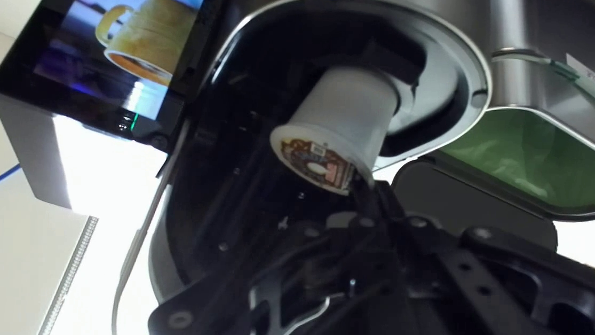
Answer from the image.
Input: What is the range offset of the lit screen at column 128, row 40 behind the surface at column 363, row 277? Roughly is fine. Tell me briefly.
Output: About 4 inches.
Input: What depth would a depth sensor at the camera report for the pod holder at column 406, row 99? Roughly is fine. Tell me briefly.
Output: The depth is 7 inches.
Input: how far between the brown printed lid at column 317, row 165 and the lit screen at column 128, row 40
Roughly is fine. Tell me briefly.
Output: It's about 5 inches.
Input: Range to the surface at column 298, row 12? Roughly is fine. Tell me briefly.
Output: Close to 6 inches.
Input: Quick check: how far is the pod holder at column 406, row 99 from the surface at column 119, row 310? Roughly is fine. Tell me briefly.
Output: Best guess: 7 inches.
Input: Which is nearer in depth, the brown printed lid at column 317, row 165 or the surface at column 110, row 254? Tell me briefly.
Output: The nearer one is the brown printed lid at column 317, row 165.
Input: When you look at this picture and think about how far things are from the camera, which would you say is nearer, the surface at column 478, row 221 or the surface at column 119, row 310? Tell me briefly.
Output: Closer: the surface at column 119, row 310
